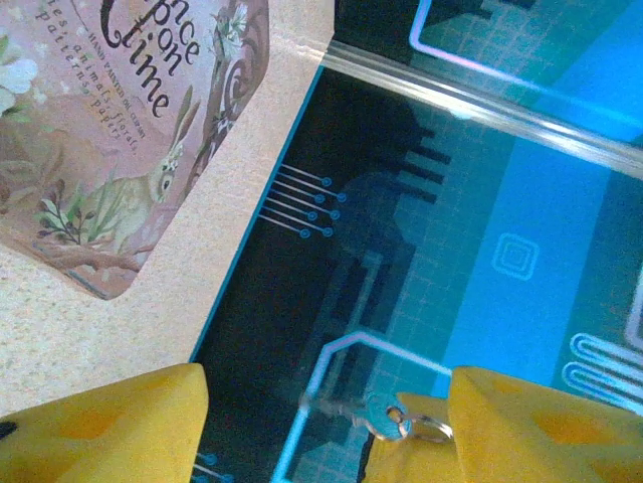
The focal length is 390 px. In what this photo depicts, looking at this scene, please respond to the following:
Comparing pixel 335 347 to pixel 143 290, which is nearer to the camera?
pixel 143 290

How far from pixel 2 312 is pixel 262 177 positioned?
45.6cm

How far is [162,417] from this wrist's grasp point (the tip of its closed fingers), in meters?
0.04

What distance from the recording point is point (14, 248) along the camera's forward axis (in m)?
0.12

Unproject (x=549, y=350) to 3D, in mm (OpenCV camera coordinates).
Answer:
(411, 198, 699)

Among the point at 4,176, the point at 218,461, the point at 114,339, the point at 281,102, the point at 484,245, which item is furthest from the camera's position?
the point at 484,245

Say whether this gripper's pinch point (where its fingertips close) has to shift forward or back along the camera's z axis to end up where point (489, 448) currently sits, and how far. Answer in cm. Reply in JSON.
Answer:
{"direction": "back", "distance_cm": 2.2}

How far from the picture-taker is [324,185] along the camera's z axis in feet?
2.50

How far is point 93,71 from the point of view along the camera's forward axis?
120 millimetres

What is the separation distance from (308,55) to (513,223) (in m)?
0.48

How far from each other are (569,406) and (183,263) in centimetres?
44.7

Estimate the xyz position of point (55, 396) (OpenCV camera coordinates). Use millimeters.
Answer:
(-216, 126, 314)

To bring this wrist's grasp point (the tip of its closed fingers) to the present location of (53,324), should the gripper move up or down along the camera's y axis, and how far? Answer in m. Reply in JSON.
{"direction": "down", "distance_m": 0.026}

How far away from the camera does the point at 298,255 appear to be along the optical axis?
735mm

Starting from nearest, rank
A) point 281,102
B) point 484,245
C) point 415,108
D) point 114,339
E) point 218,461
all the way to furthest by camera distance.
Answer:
point 114,339 < point 281,102 < point 218,461 < point 484,245 < point 415,108

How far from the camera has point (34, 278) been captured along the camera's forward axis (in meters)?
0.24

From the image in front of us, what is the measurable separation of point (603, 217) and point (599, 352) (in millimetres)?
253

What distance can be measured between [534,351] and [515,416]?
0.74 m

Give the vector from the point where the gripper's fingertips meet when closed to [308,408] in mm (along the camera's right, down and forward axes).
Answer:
(-23, 259, 592)

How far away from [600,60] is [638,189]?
301 mm

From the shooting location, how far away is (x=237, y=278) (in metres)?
0.72

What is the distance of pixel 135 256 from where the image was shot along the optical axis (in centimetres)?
18.4

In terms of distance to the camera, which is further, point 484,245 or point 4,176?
point 484,245

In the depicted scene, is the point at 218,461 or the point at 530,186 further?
the point at 530,186

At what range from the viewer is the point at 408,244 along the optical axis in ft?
2.43

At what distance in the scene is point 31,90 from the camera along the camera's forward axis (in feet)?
0.34

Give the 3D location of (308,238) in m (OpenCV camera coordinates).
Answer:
(-0.024, -0.004, 0.741)
